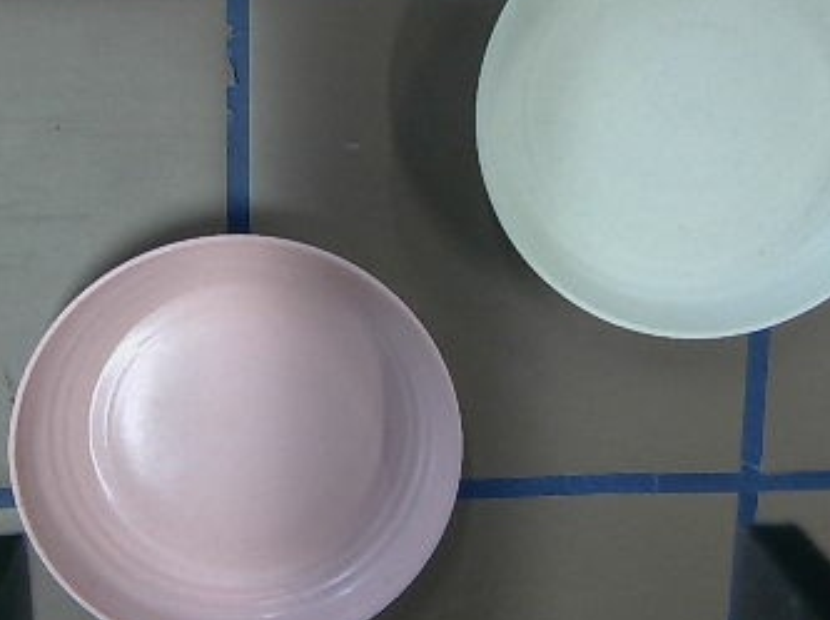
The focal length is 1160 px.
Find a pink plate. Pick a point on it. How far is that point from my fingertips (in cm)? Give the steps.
Where the fingertips would meet: at (375, 555), depth: about 16.0 cm
Pink plate: at (238, 434), depth: about 53.7 cm
Forward = object depth - fingertip depth = 53.7 - 16.0 = 37.7 cm
Right of the fingertips: about -3.5 cm
Down from the fingertips: about 7.9 cm
Straight-line distance = sqrt(forward^2 + right^2 + down^2) = sqrt(37.7^2 + (-3.5)^2 + 7.9^2) = 38.7 cm
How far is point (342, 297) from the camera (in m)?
0.53
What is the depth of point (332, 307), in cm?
53.1
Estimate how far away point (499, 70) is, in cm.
49.1
